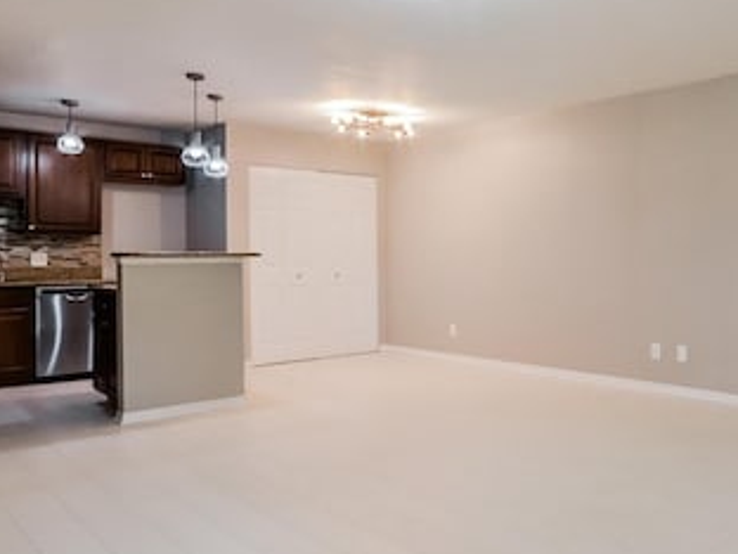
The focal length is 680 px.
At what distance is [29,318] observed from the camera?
6.83 metres

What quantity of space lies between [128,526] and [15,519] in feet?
1.85

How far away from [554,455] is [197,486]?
1922 millimetres

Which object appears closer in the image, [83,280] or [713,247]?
[713,247]

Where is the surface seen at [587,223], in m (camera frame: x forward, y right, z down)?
(5.91, 2.01, -0.49)

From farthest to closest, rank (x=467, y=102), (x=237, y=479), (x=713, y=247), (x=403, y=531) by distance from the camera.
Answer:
(x=467, y=102)
(x=713, y=247)
(x=237, y=479)
(x=403, y=531)

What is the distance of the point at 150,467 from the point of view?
165 inches

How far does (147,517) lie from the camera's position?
340 centimetres

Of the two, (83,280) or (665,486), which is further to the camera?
(83,280)

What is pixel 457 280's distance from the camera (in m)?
7.34

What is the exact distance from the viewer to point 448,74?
5.12 m

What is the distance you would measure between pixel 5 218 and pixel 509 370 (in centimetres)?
510

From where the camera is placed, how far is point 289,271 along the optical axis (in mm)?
7828

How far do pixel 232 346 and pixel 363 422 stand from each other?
1.32m

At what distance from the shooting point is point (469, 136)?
7170mm

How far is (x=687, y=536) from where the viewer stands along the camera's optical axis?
2.67 m

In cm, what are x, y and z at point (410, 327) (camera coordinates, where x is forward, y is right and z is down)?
(805, 54, 59)

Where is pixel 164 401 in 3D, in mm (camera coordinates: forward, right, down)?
(5424, -1404, 884)

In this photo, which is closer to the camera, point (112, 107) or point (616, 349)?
point (616, 349)

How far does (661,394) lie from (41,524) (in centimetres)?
424

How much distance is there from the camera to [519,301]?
6.61 m

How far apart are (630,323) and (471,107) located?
247 cm

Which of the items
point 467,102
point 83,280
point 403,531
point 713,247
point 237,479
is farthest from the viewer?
point 83,280
